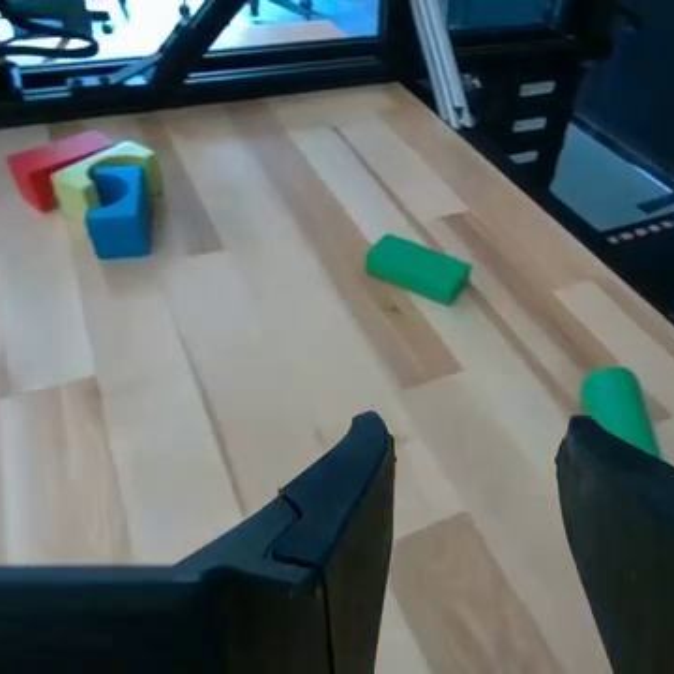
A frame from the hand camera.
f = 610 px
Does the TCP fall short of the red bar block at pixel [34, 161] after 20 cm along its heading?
yes

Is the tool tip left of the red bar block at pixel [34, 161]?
no

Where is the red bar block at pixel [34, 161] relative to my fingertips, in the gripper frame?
26.1 cm left, 3.3 cm up, 31.0 cm forward

